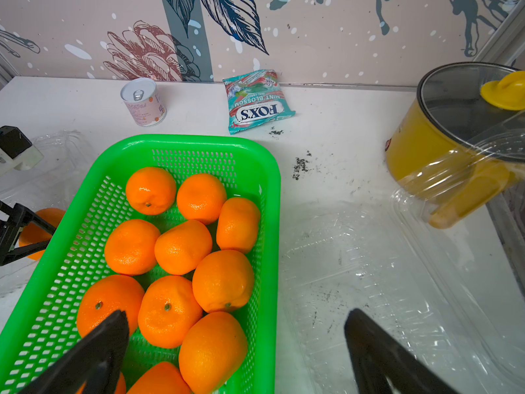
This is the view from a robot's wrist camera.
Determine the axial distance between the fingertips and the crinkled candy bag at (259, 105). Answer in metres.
Approx. 0.419 metres.
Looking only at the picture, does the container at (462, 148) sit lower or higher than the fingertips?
In the picture, the container at (462, 148) appears higher than the fingertips.
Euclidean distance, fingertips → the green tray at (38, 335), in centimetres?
That's about 27.3 centimetres.
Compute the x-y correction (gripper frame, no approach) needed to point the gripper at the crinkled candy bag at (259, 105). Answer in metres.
Move the gripper 0.042 metres right and 0.037 metres up.
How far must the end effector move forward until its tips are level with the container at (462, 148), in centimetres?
The container at (462, 148): 18.9 centimetres.
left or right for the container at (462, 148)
Right!
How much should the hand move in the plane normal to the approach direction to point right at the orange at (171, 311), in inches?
The alignment correction needed for the orange at (171, 311) in the gripper's frame is 3.0 inches left and 5.3 inches down.
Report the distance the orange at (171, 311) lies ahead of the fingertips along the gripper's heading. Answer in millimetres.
That'd be 106 millimetres.
